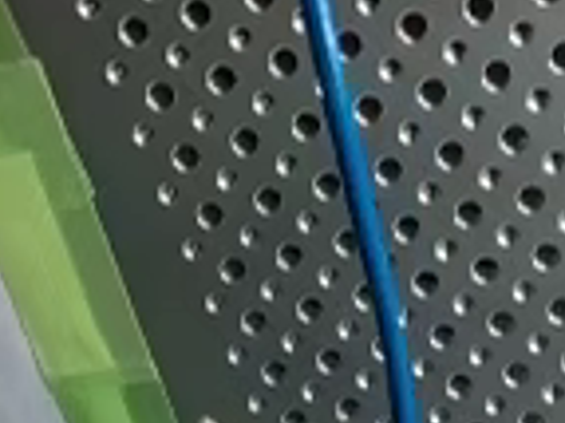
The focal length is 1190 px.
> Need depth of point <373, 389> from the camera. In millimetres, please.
403 millimetres
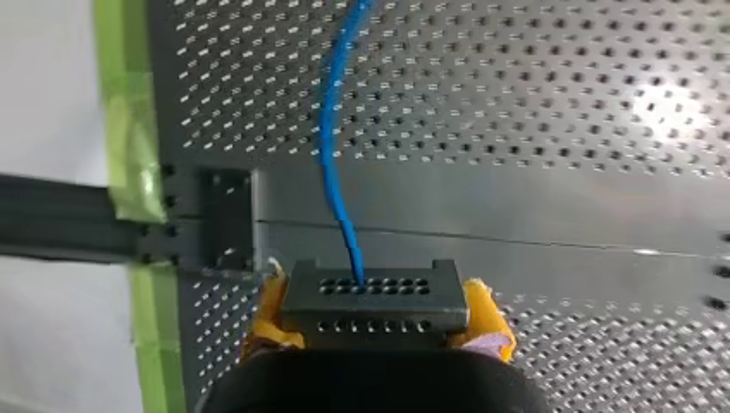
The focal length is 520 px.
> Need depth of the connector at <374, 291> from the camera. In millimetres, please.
133 millimetres
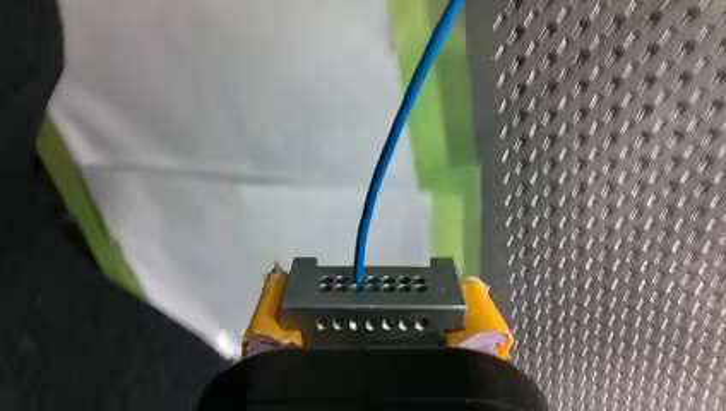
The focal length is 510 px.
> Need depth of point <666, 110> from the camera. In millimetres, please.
341 millimetres
